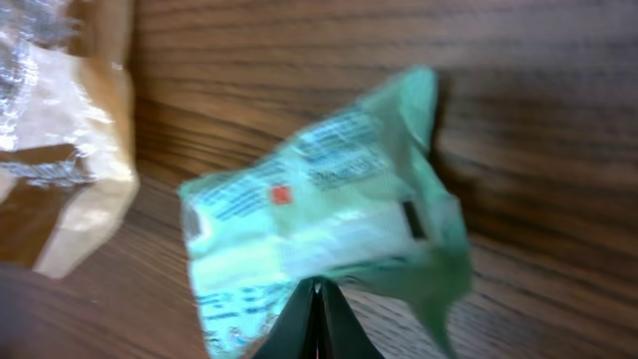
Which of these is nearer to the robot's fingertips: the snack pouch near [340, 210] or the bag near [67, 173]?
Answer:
The snack pouch.
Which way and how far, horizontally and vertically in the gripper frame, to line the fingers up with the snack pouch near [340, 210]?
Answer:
Right 0.3 inches / up 1.0 inches.
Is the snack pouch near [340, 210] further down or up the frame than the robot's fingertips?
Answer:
Up.
